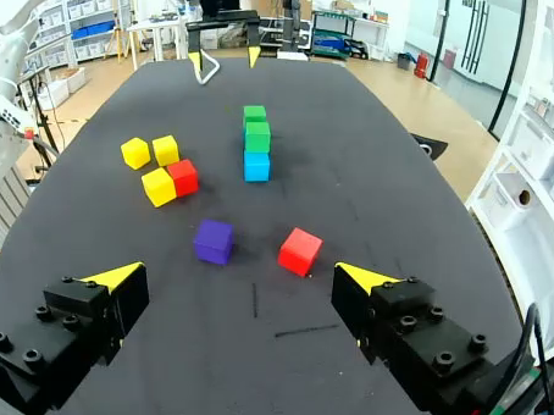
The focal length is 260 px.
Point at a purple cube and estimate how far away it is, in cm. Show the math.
Pixel: (212, 243)
Edges: (195, 237), (231, 246)
Size in the image = sqrt((231 - 195)^2 + (246 - 237)^2) = 37 px
Real size ≈ 3.5 cm
Depth = focal length * real size / size in the image = 260 * 3.5 / 37 = 24.6 cm
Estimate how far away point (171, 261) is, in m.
0.240
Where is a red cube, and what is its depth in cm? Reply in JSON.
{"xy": [299, 252], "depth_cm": 22.0}
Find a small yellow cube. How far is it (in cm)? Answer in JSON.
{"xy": [137, 158], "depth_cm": 34.2}
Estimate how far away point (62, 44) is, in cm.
336.6
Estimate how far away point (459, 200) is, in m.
0.299
